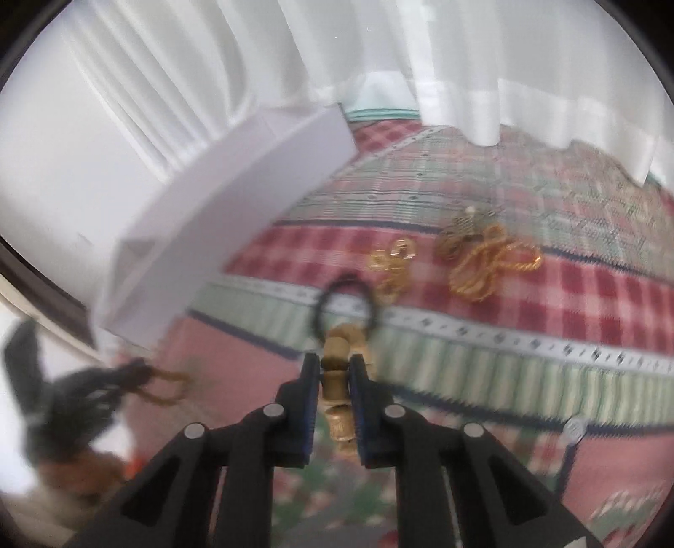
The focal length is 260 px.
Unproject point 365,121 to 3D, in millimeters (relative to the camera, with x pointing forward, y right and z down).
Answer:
(447, 68, -348)

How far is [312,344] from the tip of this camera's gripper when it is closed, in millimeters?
116

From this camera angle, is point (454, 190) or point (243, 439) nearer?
point (243, 439)

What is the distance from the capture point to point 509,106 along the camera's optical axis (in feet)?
0.856

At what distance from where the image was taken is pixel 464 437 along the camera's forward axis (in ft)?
0.203

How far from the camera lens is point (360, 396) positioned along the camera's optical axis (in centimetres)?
8.4

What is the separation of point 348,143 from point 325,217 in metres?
0.143

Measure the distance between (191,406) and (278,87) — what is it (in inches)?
24.94

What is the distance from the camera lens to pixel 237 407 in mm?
236

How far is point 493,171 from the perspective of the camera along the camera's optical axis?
10.39 inches

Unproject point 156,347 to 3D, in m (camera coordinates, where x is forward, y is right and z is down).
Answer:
(0.341, -0.283, 0.092)

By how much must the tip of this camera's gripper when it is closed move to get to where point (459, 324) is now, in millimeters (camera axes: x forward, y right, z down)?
(69, 106, -8)

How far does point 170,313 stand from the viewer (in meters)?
0.344

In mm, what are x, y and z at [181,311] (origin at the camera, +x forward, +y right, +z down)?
(355, -235, 32)

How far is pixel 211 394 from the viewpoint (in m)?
0.256

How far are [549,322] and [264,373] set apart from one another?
0.272 m

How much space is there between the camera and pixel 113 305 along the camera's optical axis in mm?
276

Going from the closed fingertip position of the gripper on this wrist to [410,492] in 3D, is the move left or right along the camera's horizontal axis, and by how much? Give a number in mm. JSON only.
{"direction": "right", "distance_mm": 17}

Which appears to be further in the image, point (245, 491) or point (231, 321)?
point (231, 321)

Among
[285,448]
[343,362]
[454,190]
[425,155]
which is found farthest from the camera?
[425,155]

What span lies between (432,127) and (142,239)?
0.666 m

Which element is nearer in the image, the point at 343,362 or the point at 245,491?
the point at 245,491

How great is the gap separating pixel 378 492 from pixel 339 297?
184mm

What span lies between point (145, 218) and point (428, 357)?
62.7 centimetres

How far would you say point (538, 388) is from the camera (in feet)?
0.469

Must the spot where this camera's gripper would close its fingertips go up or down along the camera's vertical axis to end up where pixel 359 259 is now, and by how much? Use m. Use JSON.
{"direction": "up", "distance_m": 0.069}

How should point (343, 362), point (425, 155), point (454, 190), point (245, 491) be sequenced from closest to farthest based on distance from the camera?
point (245, 491), point (343, 362), point (454, 190), point (425, 155)
